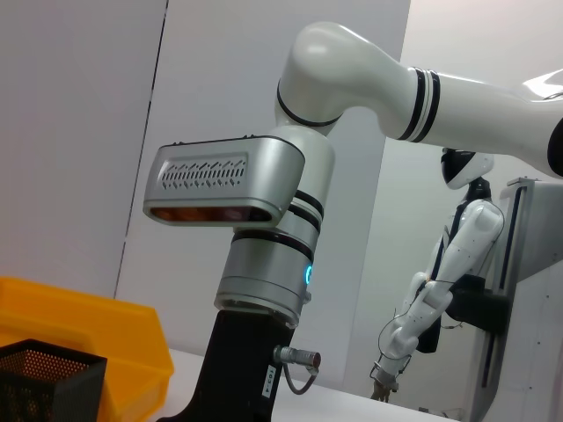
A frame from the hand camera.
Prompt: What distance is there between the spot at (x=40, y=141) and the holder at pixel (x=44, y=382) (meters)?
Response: 0.390 meters

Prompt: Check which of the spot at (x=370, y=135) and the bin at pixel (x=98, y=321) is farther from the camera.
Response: the spot at (x=370, y=135)

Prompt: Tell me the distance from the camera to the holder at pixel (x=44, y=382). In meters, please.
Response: 0.353 meters

